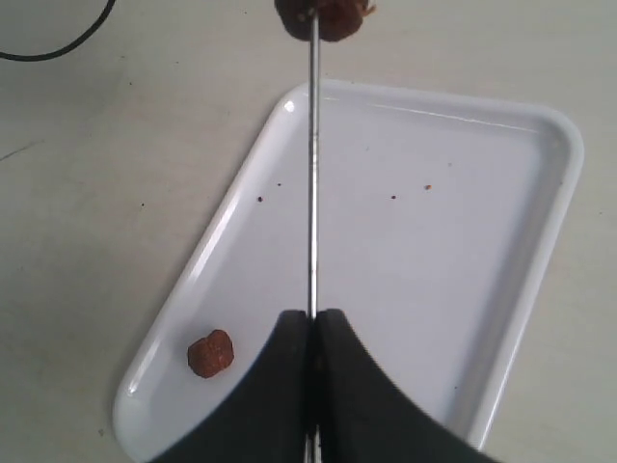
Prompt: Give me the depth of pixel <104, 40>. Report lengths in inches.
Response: Approximately 19.1 in.

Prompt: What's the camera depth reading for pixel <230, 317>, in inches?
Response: I'd say 11.1 in.

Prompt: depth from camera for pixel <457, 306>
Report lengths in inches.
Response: Depth: 9.2 in.

